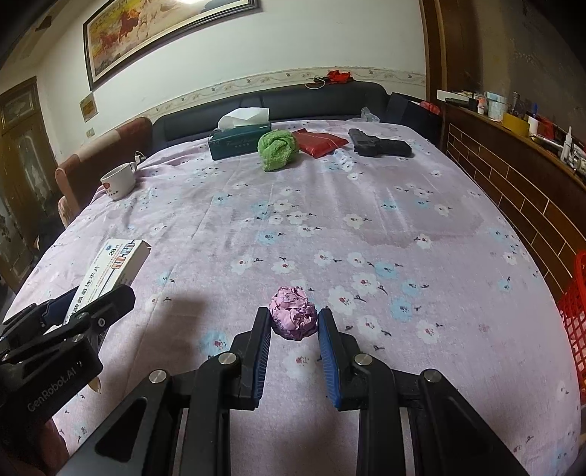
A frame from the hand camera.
At what distance from the camera does the spot at pixel (184, 332) appear? Answer in a sentence. The depth of the spot at pixel (184, 332) is 16.2 cm.
Identify whichever of the red packet seen at (319, 142) and the green cloth ball seen at (278, 145) lies farther from the camera. Answer in a sentence. Comparing how far the red packet seen at (319, 142) and the green cloth ball seen at (278, 145) are from the camera, the farther is the red packet.
Can you tell how far the spot at pixel (154, 123) is from the camera? Answer in a sentence. The distance between the camera and the spot at pixel (154, 123) comes out to 150.0 cm.
How far from the camera would you say the green tissue box seen at (240, 140) is? Answer in a sentence. Looking through the camera, the green tissue box seen at (240, 140) is about 46.3 cm away.
The crumpled pink paper ball seen at (293, 313) vs the white cup seen at (118, 181), which is nearer the lens? Answer in a sentence. Between the crumpled pink paper ball seen at (293, 313) and the white cup seen at (118, 181), the lens is nearest to the crumpled pink paper ball.
Calculate the distance from the crumpled pink paper ball seen at (293, 313) to the white cup seen at (118, 181). Answer in a sentence. The vector from the crumpled pink paper ball seen at (293, 313) to the white cup seen at (118, 181) has a length of 52.7 cm.
What's the 3D distance the green cloth ball seen at (278, 145) to the spot at pixel (154, 123)? Answer in a sentence. The straight-line distance between the green cloth ball seen at (278, 145) and the spot at pixel (154, 123) is 178.5 cm.
Between the red packet seen at (319, 142) and the green tissue box seen at (240, 140), what's the distance? Answer in a sentence. A straight line from the red packet seen at (319, 142) to the green tissue box seen at (240, 140) would be 17.0 cm long.
